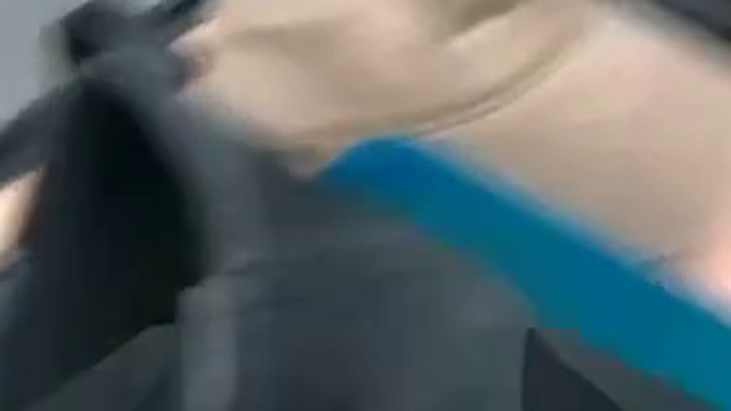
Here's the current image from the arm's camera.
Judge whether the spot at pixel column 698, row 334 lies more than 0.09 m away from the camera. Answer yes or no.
Yes.
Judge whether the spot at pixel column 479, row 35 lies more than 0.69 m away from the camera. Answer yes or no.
No.
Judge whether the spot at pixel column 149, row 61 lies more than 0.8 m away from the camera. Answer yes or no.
No.
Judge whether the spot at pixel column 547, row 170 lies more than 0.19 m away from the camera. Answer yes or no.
Yes.
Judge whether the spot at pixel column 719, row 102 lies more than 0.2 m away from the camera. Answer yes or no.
Yes.
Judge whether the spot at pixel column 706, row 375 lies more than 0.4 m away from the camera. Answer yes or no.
No.
